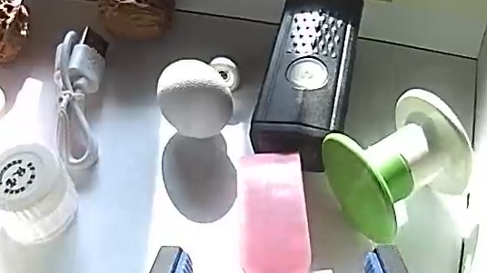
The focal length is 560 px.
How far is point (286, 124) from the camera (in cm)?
15.9
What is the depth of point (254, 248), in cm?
13.3
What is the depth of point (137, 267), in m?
0.156
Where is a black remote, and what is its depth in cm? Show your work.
Location: (310, 72)
Opposite edges: (269, 63), (349, 86)
Size in pixels = sqrt((349 - 269)^2 + (86 - 63)^2) = 83 px
Actual size: about 2.6 cm
Depth = focal length * actual size / size in pixels = 560 * 2.6 / 83 = 17.5 cm
